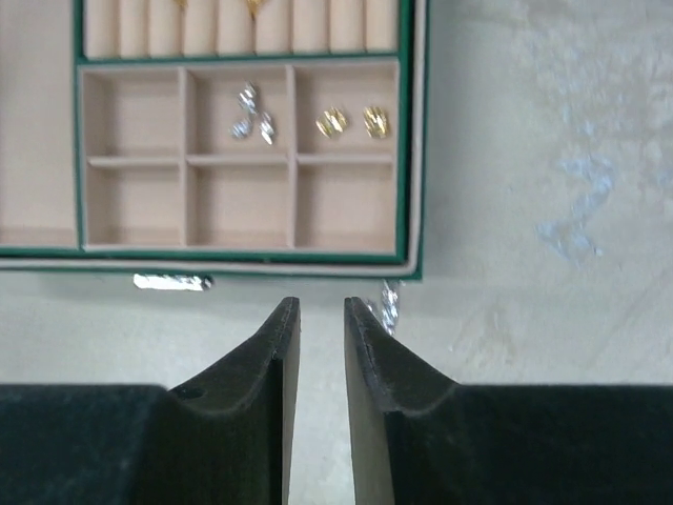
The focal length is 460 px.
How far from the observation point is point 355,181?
0.685 ft

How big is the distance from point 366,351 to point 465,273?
0.170m

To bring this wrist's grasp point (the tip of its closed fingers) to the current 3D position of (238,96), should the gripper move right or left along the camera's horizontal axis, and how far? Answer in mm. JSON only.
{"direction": "left", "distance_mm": 41}

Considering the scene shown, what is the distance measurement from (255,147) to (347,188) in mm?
49

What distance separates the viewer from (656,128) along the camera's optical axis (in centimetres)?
24.4

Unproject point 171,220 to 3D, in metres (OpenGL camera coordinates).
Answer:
(-0.079, 0.015, -0.218)

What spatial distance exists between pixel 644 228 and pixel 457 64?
133 mm

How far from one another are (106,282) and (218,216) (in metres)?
0.102

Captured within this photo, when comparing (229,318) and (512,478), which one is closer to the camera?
(512,478)

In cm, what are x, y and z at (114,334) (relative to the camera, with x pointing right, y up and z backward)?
(-13.4, -4.9, -26.9)

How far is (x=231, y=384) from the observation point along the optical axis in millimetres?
78

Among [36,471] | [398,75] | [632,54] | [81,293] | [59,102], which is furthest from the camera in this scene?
[81,293]

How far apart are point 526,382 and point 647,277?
8.6 centimetres

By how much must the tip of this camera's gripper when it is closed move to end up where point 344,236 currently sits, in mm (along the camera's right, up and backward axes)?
(9, 25, -60)

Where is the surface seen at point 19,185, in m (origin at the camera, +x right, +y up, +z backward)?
(-0.159, 0.034, -0.224)

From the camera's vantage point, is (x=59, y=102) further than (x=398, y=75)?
Yes

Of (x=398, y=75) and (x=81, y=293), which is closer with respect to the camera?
(x=398, y=75)

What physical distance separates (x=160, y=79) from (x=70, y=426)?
212 millimetres

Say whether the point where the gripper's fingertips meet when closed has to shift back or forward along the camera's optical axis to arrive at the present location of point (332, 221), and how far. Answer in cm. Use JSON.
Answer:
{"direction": "forward", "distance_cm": 6.1}

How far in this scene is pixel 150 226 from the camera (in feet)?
0.715

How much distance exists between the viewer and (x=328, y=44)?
0.201 metres

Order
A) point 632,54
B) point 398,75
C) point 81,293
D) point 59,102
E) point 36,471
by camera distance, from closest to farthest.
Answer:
point 36,471 < point 398,75 < point 59,102 < point 632,54 < point 81,293

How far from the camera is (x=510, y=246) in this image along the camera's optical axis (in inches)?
9.91

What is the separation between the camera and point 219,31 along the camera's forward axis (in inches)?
7.93

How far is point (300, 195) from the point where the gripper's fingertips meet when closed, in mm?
76

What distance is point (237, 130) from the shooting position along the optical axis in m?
0.215

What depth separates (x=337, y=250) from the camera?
19.9 cm
